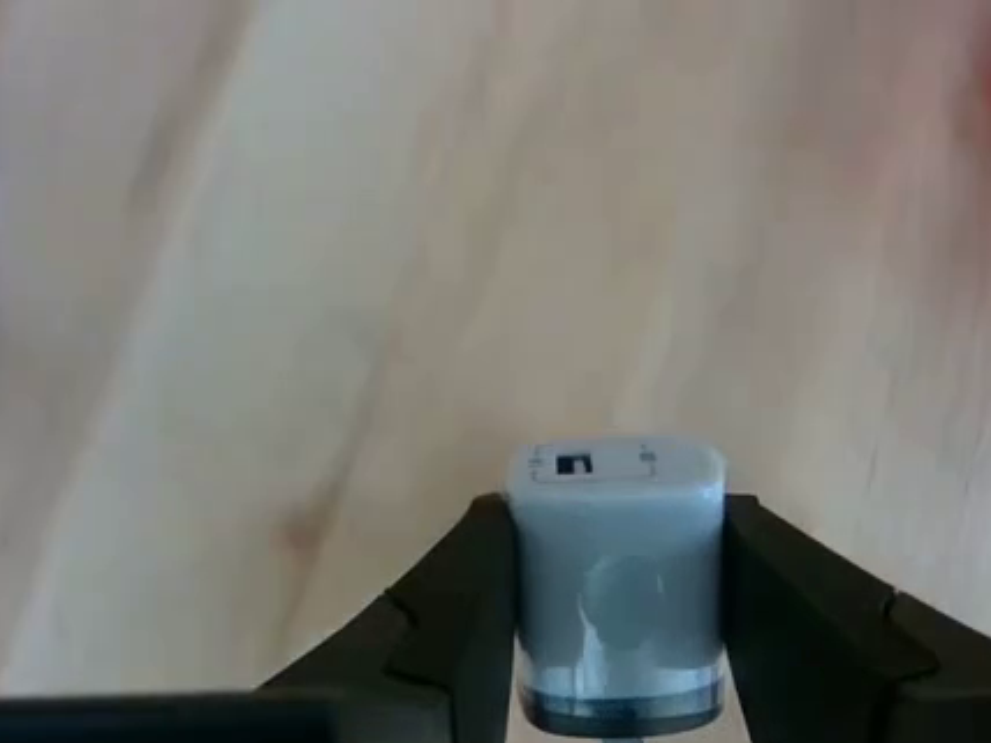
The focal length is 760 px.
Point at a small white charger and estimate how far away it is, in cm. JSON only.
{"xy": [614, 589], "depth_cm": 9.9}
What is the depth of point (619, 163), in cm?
15.1
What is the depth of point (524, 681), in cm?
10.5
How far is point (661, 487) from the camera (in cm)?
9.8
